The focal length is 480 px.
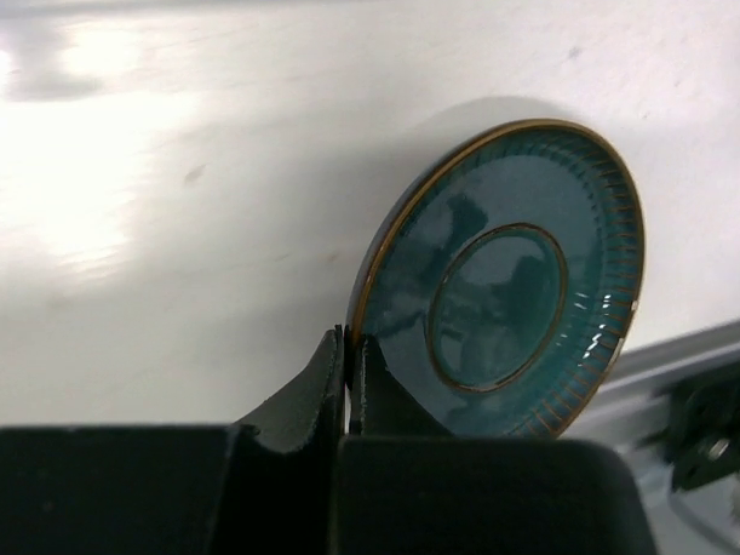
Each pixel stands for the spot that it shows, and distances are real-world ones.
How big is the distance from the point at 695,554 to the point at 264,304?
1.068ft

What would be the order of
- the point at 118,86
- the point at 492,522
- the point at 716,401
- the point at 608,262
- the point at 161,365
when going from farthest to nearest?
the point at 716,401, the point at 608,262, the point at 161,365, the point at 118,86, the point at 492,522

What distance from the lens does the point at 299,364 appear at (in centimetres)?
18.0

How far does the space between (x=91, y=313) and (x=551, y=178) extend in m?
0.165

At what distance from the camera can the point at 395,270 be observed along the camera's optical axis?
15.2cm

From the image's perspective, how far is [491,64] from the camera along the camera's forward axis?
17.1cm

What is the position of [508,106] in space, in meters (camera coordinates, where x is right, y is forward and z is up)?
(0.052, 0.177, 0.064)

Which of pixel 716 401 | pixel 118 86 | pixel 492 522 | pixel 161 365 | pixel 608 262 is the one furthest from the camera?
pixel 716 401

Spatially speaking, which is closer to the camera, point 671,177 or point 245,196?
point 245,196

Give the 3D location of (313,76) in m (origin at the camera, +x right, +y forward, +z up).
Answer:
(-0.018, 0.154, 0.065)

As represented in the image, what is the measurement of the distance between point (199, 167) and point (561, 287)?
5.67 inches

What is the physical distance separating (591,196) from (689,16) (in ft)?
0.284

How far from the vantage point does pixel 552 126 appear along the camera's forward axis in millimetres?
159

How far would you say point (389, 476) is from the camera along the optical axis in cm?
3.1

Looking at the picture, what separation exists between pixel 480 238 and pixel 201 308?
0.100m

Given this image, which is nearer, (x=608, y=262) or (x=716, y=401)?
(x=608, y=262)

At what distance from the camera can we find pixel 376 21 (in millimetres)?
155

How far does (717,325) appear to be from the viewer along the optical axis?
0.248 metres

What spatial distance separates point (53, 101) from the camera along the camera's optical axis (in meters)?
0.135

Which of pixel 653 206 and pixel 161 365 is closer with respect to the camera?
pixel 161 365

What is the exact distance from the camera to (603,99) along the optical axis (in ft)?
0.620

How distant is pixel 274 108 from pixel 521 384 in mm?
142

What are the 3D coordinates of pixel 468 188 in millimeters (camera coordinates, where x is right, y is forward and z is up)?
(33, 159, 30)
